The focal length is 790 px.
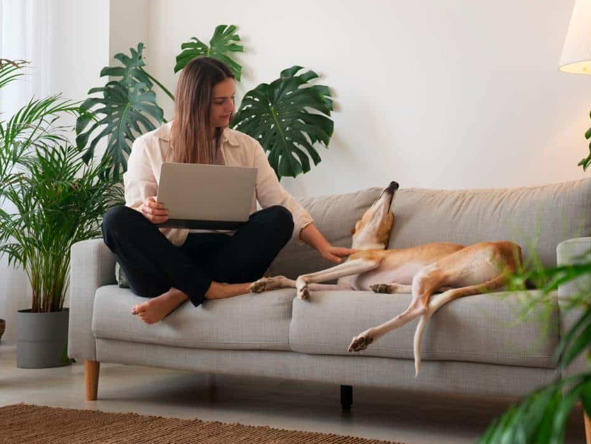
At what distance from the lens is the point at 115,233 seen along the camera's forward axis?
252cm

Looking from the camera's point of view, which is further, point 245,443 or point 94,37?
point 94,37

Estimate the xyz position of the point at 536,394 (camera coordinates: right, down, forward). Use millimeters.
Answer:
(151, 108, 493)

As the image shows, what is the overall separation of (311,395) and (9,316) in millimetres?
2032

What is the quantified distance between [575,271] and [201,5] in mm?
4285

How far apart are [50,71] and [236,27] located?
1.07 m

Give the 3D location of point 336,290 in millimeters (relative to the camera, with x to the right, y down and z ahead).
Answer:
(133, 220, 2556)

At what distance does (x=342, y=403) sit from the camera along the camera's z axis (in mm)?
2682

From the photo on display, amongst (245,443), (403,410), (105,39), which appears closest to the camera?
(245,443)

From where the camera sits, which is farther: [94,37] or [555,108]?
[94,37]

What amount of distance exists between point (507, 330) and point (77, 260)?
165 centimetres

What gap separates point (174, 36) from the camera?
4.61 m

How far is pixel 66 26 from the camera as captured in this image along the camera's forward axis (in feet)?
14.8

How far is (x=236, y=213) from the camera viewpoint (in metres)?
2.60

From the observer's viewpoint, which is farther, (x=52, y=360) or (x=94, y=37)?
(x=94, y=37)

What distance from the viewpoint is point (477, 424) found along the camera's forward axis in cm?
241

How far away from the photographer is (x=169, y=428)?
2.29 metres

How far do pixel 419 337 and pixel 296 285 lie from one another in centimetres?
57

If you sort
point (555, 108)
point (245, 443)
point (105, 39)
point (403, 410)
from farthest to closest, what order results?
point (105, 39), point (555, 108), point (403, 410), point (245, 443)

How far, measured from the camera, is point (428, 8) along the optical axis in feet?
12.5

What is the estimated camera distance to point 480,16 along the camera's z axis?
3.65 meters

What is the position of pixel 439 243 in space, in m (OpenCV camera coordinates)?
(0.48, 0.07, 2.64)

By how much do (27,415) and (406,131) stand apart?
2.20 metres
